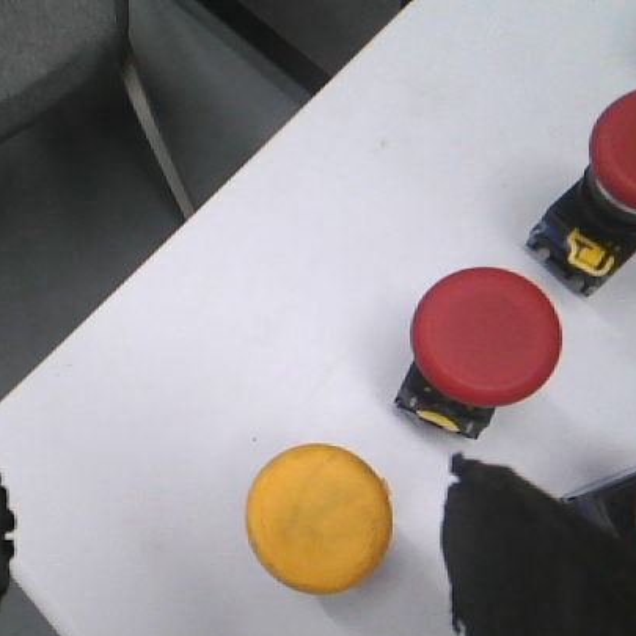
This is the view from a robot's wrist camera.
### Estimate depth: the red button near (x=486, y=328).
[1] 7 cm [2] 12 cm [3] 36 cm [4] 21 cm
[4] 21 cm

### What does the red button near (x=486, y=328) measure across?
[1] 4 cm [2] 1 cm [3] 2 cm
[1] 4 cm

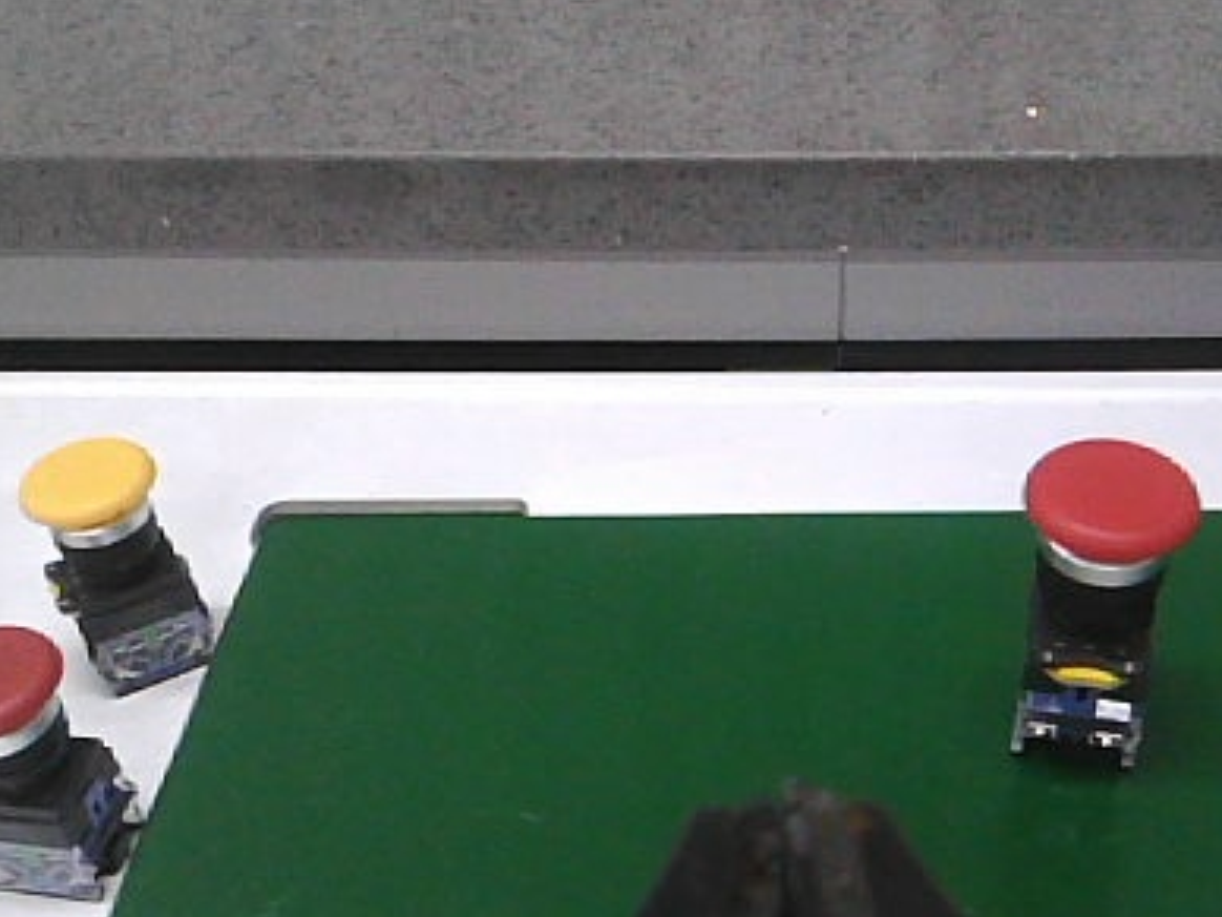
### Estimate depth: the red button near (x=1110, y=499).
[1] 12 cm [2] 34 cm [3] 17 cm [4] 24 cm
[2] 34 cm

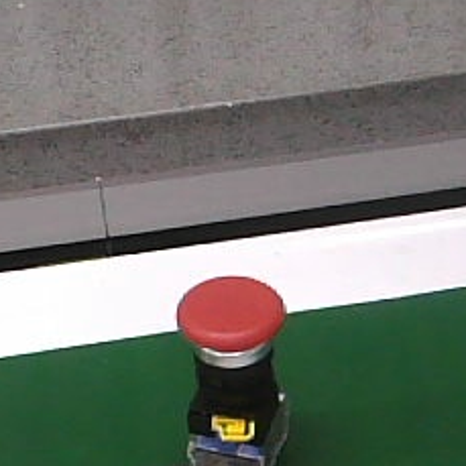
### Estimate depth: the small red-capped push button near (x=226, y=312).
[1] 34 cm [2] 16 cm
[1] 34 cm

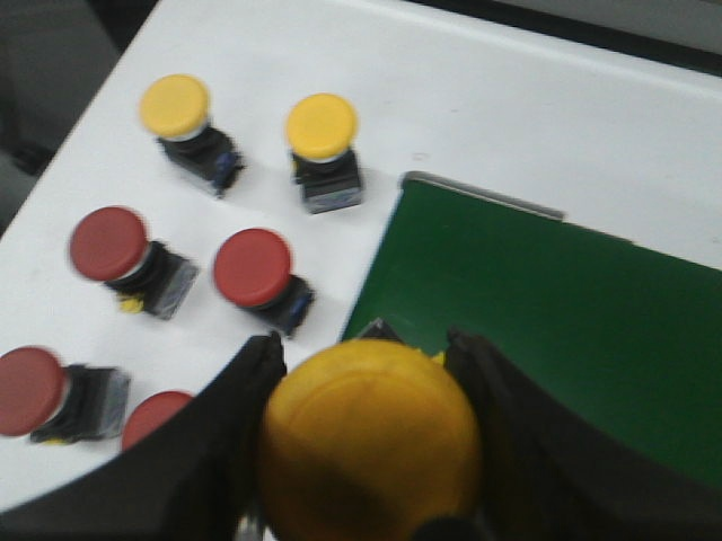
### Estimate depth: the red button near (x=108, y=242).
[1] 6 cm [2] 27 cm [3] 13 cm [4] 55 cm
[2] 27 cm

